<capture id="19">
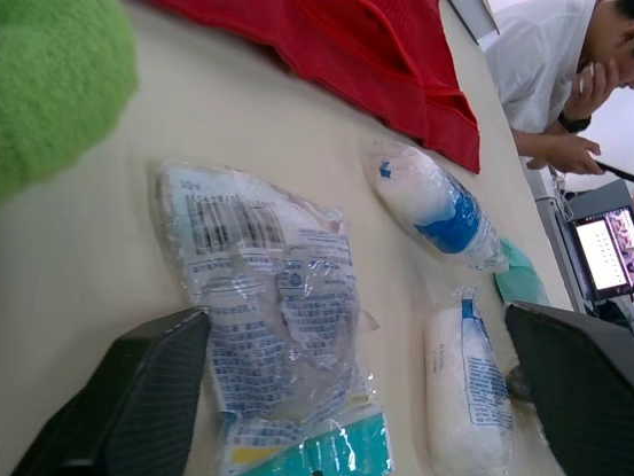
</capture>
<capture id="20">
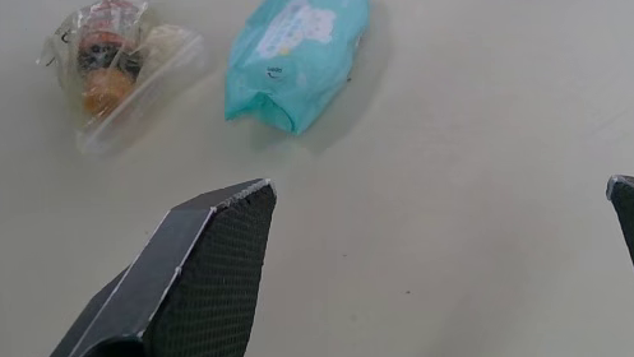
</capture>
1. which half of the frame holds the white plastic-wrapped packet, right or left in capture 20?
left
